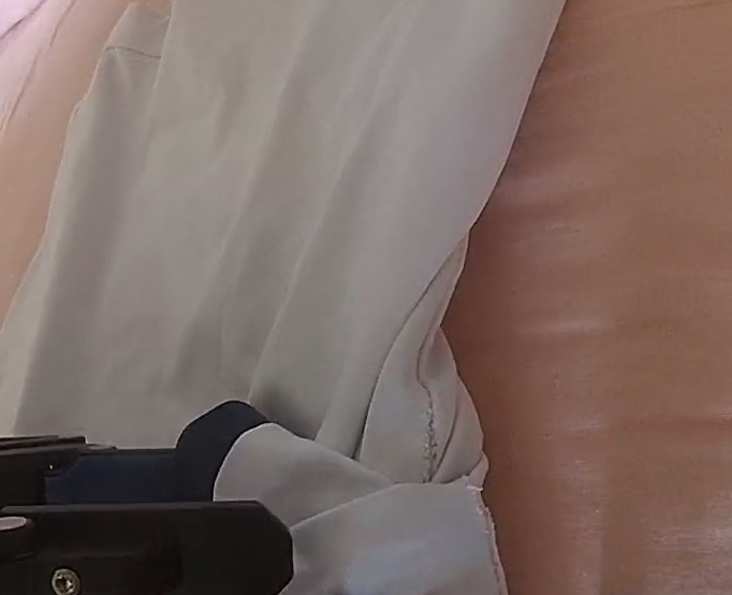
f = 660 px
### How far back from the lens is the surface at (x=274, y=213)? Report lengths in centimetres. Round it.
21 centimetres

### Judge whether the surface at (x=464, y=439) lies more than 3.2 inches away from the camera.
yes

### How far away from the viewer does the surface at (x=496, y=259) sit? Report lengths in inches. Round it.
6 inches

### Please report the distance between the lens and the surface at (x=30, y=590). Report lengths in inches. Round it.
4 inches

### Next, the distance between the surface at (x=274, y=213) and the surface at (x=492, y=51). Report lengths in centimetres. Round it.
8 centimetres

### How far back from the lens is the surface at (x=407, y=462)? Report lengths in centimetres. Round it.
13 centimetres

